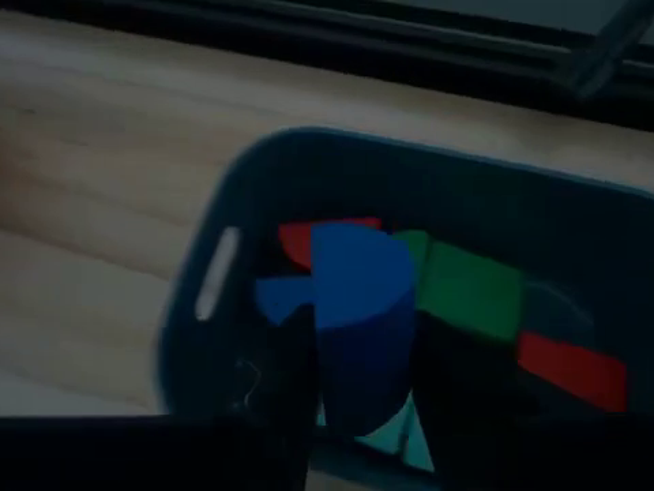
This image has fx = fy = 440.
Between point (60, 220) and the blocks seen at (465, 285), the one more in the foreground is the blocks seen at (465, 285).
The blue block seen at (354, 321) has a depth from the camera of 7.4 centimeters.
Of point (83, 150) and point (553, 173), the one sitting further away is point (83, 150).
The straight-line distance between point (97, 269) and the blue block seen at (354, 321) is 16.6 centimeters.
From the viewpoint of this photo, the teal bin seen at (293, 177) is 16.1 centimeters away.
